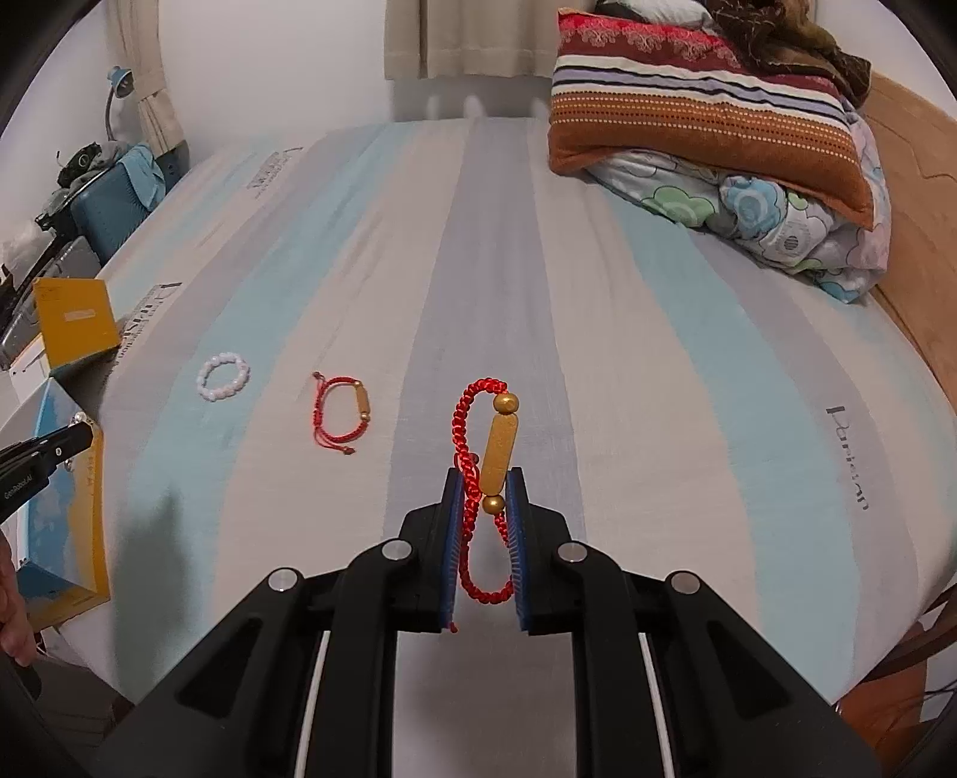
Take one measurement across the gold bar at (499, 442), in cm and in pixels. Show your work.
Physical span ≈ 2.7 cm
Endpoints: (487, 494), (507, 414)
Span in pixels = √((507 − 487)² + (494 − 414)²) = 82 px
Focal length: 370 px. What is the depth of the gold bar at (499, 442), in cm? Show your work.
Distance from the camera = focal length × physical span ÷ span in pixels = 370 × 2.7 ÷ 82 = 12.2 cm
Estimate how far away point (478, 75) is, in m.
0.780
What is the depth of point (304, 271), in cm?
46.0
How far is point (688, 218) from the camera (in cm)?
58.6
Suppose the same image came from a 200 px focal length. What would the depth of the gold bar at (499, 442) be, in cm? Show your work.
Distance from the camera = focal length × physical span ÷ span in pixels = 200 × 2.7 ÷ 82 = 6.6 cm
